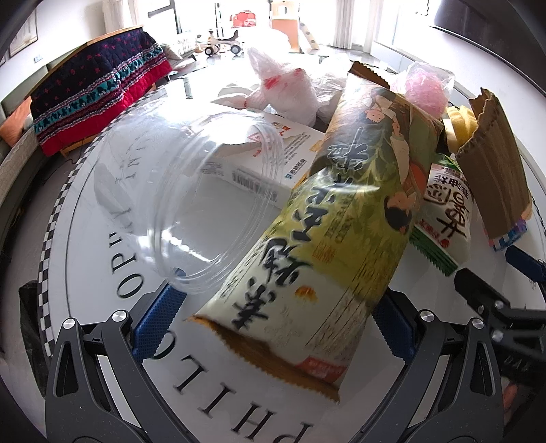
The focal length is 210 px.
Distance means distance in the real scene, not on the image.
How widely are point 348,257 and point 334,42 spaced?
3.737 metres

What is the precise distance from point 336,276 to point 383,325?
45mm

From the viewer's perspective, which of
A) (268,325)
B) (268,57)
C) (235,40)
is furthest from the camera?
(235,40)

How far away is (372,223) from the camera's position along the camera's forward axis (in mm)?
68

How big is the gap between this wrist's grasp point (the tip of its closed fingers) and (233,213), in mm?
48

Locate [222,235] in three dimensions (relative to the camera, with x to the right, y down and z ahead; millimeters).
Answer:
(-32, 11, 131)

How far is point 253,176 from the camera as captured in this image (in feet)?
0.439

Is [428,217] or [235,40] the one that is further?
[235,40]

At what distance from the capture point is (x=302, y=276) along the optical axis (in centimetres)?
6.5

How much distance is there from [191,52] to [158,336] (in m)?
2.646

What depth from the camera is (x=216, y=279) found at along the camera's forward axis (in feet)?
0.374

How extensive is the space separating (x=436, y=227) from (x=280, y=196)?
10.0 cm

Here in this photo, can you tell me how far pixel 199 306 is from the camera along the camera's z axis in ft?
0.345

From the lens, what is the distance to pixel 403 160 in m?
0.073

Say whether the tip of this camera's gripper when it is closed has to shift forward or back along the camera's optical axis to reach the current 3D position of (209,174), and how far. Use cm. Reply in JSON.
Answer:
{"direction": "forward", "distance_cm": 3.0}

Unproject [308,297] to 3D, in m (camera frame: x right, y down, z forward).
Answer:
(0.011, 0.025, 0.063)

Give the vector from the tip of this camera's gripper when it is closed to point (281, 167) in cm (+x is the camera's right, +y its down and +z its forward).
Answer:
(0.5, -6.7, 0.3)

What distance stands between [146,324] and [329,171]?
94mm

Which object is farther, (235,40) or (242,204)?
(235,40)

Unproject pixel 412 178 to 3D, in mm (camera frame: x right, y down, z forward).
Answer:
(57, -16, 73)

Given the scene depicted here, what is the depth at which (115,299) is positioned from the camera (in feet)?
0.334

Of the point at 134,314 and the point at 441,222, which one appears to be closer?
the point at 134,314

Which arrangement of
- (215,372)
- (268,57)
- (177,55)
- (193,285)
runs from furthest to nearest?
(177,55), (268,57), (193,285), (215,372)

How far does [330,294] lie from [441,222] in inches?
3.48

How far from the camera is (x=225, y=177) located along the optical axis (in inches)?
6.05

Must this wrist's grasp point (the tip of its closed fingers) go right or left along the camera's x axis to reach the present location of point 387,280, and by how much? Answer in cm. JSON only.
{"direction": "right", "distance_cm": 4.2}

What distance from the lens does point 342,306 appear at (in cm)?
6.3
